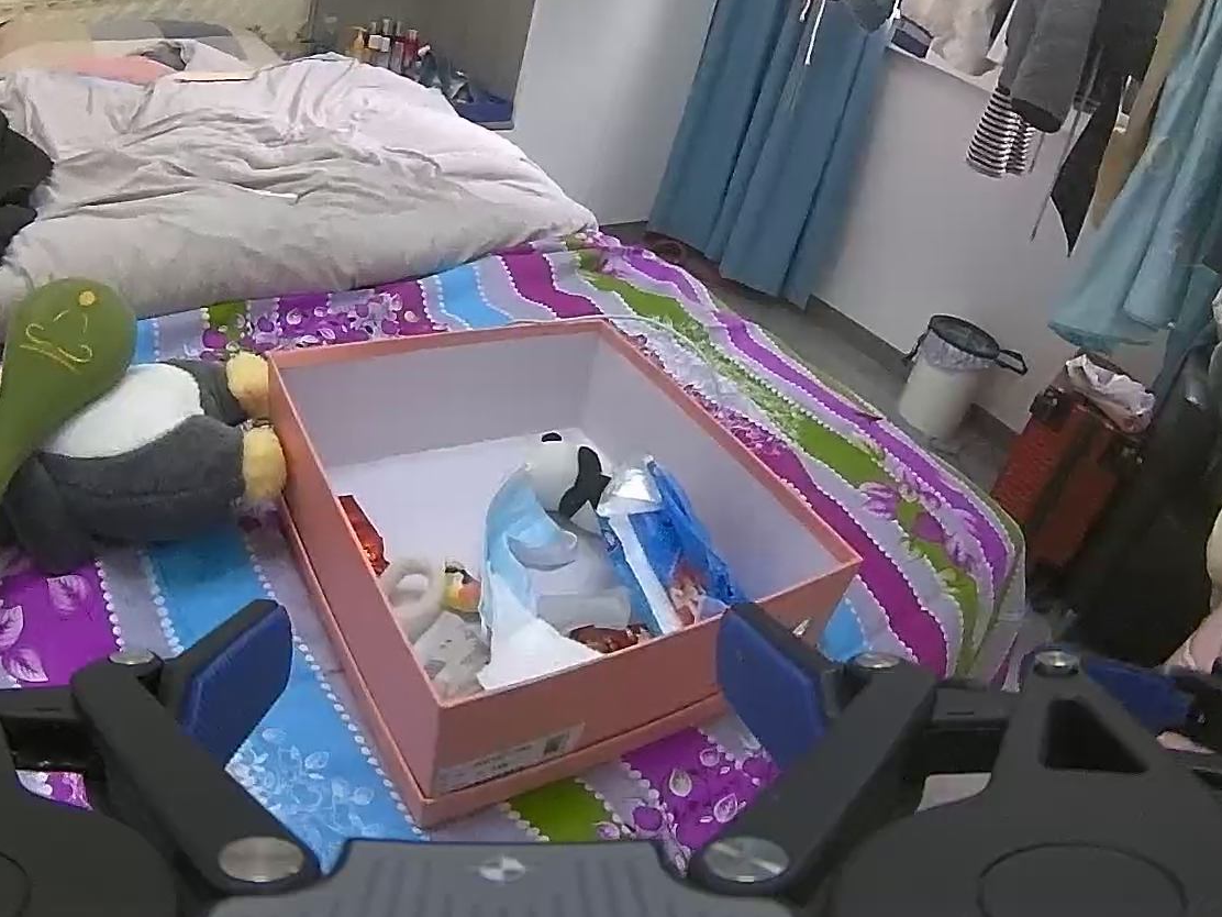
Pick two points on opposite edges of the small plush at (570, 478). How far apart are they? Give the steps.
Actual size ≈ 6.2 cm
Edges: (553, 513), (587, 445)
Apparent size = √((587 − 553)² + (513 − 445)²) = 76 px
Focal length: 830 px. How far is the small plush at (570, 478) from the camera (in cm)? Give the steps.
Depth = focal length × actual size ÷ apparent size = 830 × 6.2 ÷ 76 = 67.7 cm
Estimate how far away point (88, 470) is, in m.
0.510
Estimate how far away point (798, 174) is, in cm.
231.8
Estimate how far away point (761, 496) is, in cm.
58.8
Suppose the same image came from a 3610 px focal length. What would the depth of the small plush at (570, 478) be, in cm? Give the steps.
Depth = focal length × actual size ÷ apparent size = 3610 × 6.2 ÷ 76 = 294.5 cm
